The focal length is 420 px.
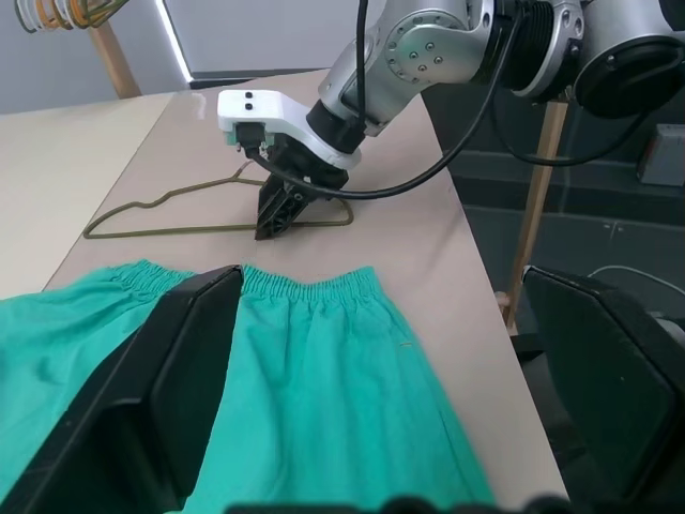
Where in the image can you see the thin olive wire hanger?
(149,205)

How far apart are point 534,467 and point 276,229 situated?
25.3cm

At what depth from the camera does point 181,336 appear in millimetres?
68

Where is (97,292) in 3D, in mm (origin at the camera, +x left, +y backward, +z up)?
(183, -319, -26)

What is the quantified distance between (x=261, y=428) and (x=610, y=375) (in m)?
0.188

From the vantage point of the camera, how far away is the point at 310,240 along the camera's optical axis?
1.198 ft

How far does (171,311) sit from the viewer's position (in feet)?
0.242

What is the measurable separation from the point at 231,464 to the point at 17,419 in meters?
0.145

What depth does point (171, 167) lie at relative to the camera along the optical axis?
49.5cm

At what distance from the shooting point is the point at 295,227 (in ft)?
1.251

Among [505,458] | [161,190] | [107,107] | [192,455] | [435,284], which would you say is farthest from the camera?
[107,107]

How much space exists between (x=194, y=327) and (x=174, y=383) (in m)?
0.011

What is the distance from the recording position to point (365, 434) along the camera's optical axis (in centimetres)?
23.1

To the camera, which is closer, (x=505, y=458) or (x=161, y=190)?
(x=505, y=458)

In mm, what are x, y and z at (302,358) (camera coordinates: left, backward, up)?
(23, -262, -62)

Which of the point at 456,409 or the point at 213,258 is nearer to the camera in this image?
the point at 456,409

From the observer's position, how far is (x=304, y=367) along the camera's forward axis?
0.255 m

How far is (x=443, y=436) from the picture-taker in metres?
0.223
